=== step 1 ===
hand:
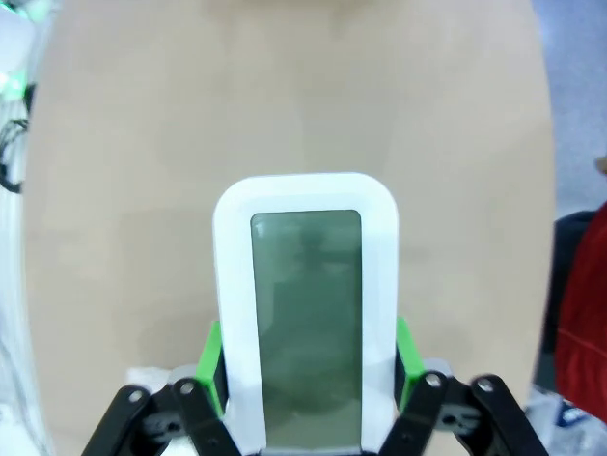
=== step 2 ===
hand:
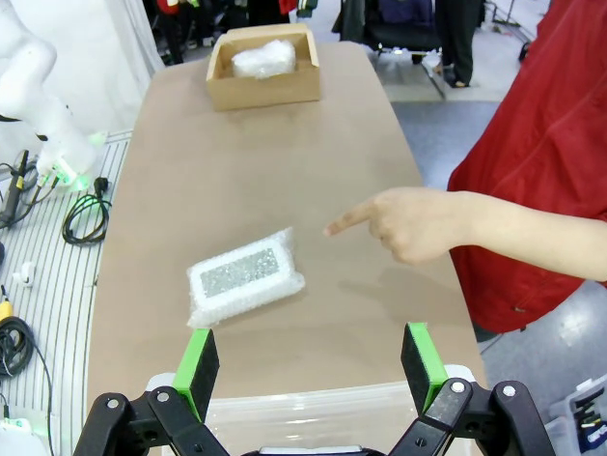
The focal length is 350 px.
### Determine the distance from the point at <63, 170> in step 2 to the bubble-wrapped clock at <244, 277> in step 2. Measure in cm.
approx. 70.6 cm

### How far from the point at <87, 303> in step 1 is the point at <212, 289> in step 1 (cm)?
approx. 15.2 cm

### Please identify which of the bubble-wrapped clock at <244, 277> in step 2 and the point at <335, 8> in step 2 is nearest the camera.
the bubble-wrapped clock at <244, 277> in step 2

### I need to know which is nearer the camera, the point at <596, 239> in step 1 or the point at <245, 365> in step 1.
the point at <245, 365> in step 1

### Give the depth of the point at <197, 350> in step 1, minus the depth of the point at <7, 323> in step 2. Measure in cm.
-27.4 cm

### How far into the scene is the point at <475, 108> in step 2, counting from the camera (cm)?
approx. 211.7 cm

